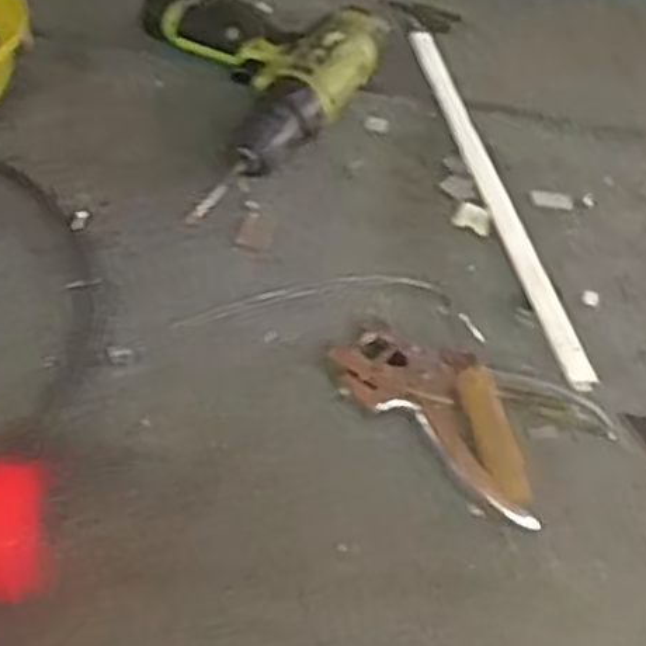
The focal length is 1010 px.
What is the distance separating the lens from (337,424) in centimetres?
56.6

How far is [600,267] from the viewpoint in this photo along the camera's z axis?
0.685 m

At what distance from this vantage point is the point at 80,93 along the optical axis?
740mm

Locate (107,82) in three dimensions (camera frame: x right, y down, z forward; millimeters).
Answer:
(-159, -175, 759)

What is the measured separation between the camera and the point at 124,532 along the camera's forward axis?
499 millimetres

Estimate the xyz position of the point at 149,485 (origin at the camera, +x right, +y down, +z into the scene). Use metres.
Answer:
(-0.091, 0.085, 0.522)

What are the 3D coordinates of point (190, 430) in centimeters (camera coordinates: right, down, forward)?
(-7.3, 5.9, 55.0)

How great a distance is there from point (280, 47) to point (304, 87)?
7.6cm

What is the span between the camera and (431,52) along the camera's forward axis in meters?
0.825

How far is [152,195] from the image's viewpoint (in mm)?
680

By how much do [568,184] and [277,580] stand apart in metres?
0.391

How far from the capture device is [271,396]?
576 millimetres

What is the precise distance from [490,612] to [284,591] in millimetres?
103

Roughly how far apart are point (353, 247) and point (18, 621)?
32.7cm

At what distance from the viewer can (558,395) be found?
0.583 m

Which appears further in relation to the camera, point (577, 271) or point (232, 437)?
point (577, 271)

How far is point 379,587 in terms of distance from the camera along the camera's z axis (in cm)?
49.6

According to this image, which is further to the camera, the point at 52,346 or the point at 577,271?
the point at 577,271

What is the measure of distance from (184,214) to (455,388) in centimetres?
22.3

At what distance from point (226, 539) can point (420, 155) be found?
0.371 meters
